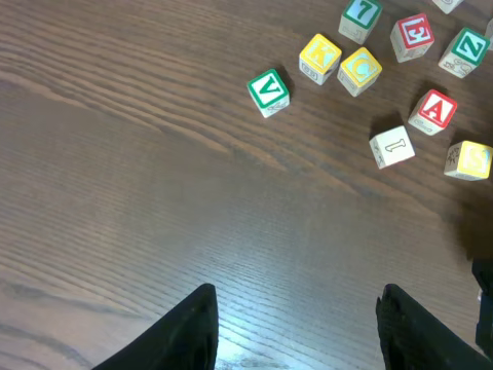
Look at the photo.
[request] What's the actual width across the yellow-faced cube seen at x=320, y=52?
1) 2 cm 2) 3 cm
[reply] 2
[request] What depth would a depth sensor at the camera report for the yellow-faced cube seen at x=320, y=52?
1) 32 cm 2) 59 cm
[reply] 1
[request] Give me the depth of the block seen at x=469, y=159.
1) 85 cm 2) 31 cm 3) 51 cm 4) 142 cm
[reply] 2
